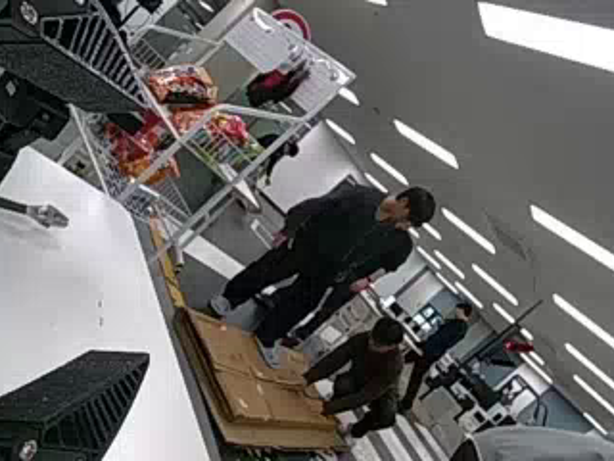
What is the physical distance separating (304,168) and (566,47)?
17.223 ft

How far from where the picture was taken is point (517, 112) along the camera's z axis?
11.093 ft

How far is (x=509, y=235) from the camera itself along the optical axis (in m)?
5.401

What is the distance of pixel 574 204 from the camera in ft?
11.949

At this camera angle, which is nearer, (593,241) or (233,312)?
(233,312)

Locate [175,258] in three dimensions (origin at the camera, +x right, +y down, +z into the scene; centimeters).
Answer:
(-93.1, 19.7, 294.2)

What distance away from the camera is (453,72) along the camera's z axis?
3.719 meters

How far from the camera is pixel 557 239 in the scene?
4459 millimetres

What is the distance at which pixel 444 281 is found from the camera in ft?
24.810

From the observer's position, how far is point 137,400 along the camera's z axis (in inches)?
20.73

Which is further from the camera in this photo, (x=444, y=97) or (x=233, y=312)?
(x=444, y=97)

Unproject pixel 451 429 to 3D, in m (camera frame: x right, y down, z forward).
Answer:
(2.072, 2.847, 5.969)

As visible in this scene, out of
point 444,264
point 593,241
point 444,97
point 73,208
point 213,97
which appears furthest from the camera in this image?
point 444,264

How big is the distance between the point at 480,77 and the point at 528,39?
3.399 ft

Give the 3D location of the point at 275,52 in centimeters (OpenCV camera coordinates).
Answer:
(-11.9, -66.5, 155.2)

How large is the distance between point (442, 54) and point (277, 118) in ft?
9.739

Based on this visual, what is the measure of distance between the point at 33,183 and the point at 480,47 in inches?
128.75

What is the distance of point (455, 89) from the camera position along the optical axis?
3.901 m

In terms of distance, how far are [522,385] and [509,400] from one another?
0.404m

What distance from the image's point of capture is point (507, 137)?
377.5 cm

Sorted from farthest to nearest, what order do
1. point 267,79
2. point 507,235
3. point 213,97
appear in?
point 507,235, point 213,97, point 267,79

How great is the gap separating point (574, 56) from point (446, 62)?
62.86 inches

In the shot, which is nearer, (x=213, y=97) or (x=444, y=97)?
(x=213, y=97)
